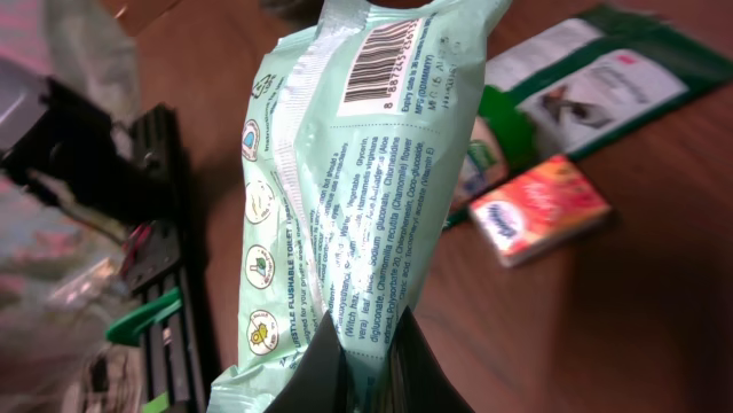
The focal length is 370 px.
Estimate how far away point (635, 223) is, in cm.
25.3
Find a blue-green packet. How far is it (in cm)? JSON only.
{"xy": [368, 90], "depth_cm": 10.1}
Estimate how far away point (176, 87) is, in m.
0.60
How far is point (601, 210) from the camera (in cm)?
24.0
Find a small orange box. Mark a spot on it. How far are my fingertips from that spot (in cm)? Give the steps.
Where the fingertips would meet: pixel (362, 341), depth: about 9.5 cm
Small orange box: pixel (545, 205), depth: about 25.3 cm
Forward = object depth - fingertip depth = 25.3 - 9.5 = 15.8 cm
Right of the fingertips: about 12.5 cm
Down from the fingertips: about -3.4 cm
Distance = sqrt(forward^2 + right^2 + down^2) = sqrt(15.8^2 + 12.5^2 + (-3.4)^2) = 20.4 cm
